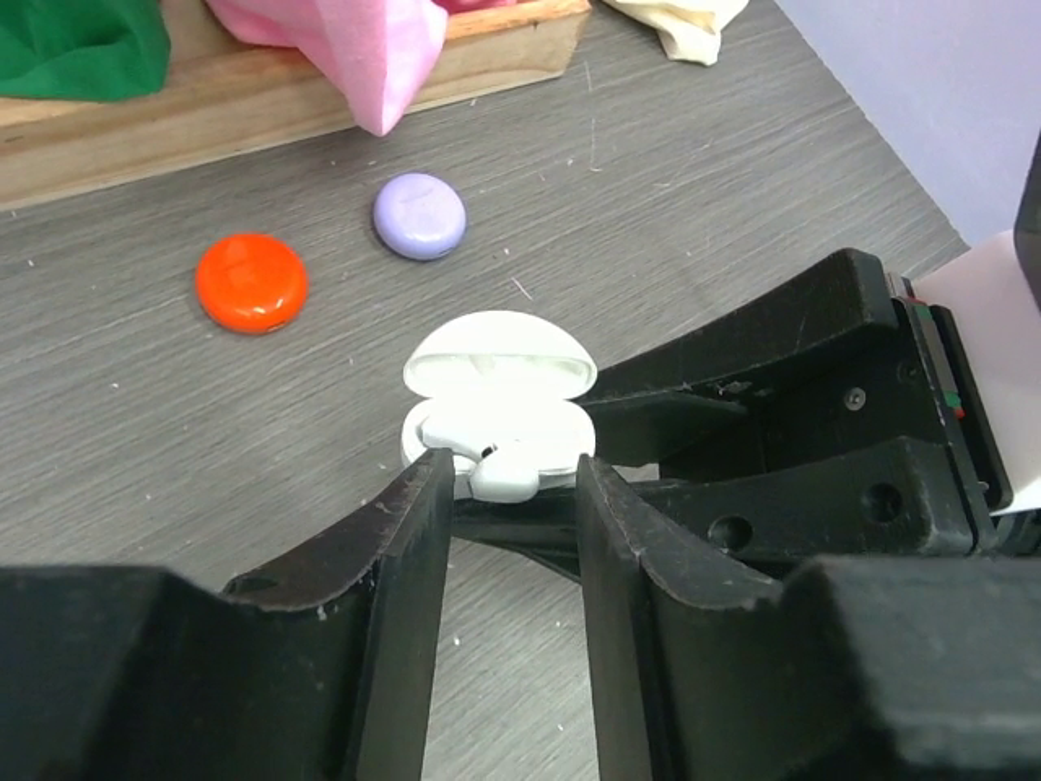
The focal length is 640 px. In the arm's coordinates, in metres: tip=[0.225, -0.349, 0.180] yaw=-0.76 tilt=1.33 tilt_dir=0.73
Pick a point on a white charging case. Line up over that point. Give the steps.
White charging case: at (508, 370)
Where the gripper would land: (506, 469)
Error right in the image ≈ -0.002 m
Error up in the image ≈ 0.023 m
Image right, in the arm's axes = (cos(yaw), sin(yaw)) = (cos(-0.76), sin(-0.76)) = (0.725, -0.689)
Image up, in the arm's axes = (-sin(yaw), cos(yaw)) = (0.689, 0.725)
Move = error right × image right + error up × image up = -0.002 × (0.725, -0.689) + 0.023 × (0.689, 0.725) = (0.014, 0.018) m
Target = tip + move = (0.225, -0.349) + (0.014, 0.018) = (0.239, -0.331) m
Length of the move = √(0.014² + 0.018²) = 0.023 m
Already lined up (within 0.02 m)? 0.023 ≥ 0.02, so no
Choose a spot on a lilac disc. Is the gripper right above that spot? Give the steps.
Lilac disc: at (417, 212)
Where the gripper would land: (506, 469)
Error right in the image ≈ -0.012 m
Error up in the image ≈ 0.178 m
Image right, in the arm's axes = (cos(yaw), sin(yaw)) = (cos(-0.76), sin(-0.76)) = (0.725, -0.689)
Image up, in the arm's axes = (-sin(yaw), cos(yaw)) = (0.689, 0.725)
Move = error right × image right + error up × image up = -0.012 × (0.725, -0.689) + 0.178 × (0.689, 0.725) = (0.114, 0.137) m
Target = tip + move = (0.225, -0.349) + (0.114, 0.137) = (0.339, -0.212) m
Length of the move = √(0.114² + 0.137²) = 0.178 m
Lined up (within 0.02 m)? 0.178 ≥ 0.02, so no
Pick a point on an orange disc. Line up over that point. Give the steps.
Orange disc: at (251, 280)
Where the gripper would land: (506, 469)
Error right in the image ≈ -0.084 m
Error up in the image ≈ 0.122 m
Image right, in the arm's axes = (cos(yaw), sin(yaw)) = (cos(-0.76), sin(-0.76)) = (0.725, -0.689)
Image up, in the arm's axes = (-sin(yaw), cos(yaw)) = (0.689, 0.725)
Move = error right × image right + error up × image up = -0.084 × (0.725, -0.689) + 0.122 × (0.689, 0.725) = (0.023, 0.146) m
Target = tip + move = (0.225, -0.349) + (0.023, 0.146) = (0.248, -0.203) m
Length of the move = √(0.023² + 0.146²) = 0.148 m
Already lined up (within 0.02 m)? 0.148 ≥ 0.02, so no
